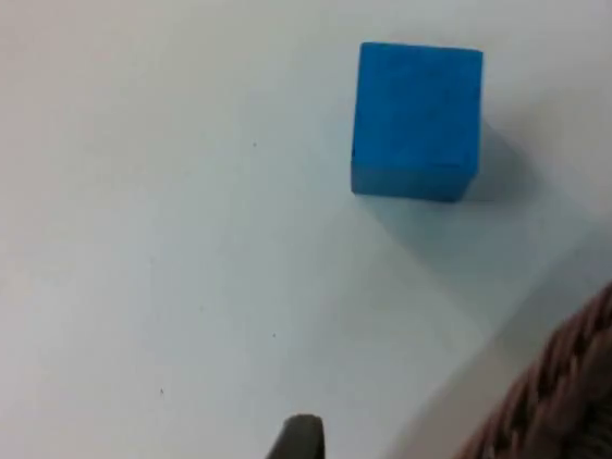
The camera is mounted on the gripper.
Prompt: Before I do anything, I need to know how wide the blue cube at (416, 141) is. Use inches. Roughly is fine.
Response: about 2 in

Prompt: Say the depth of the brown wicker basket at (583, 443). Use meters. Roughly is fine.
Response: about 0.27 m

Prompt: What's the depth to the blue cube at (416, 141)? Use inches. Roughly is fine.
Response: about 10 in

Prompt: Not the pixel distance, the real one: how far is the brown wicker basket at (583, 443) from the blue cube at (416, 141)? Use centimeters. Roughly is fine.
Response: about 14 cm

